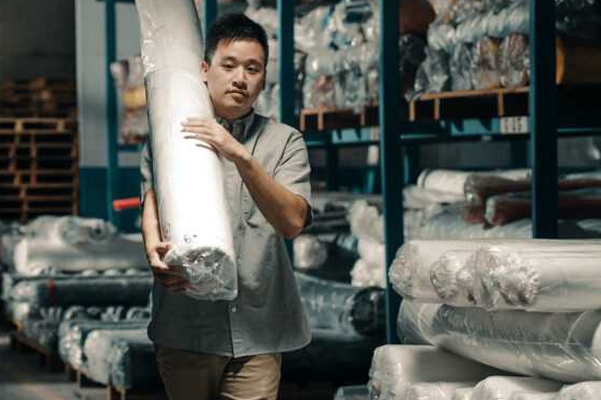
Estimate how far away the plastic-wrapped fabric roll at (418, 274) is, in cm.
364.8
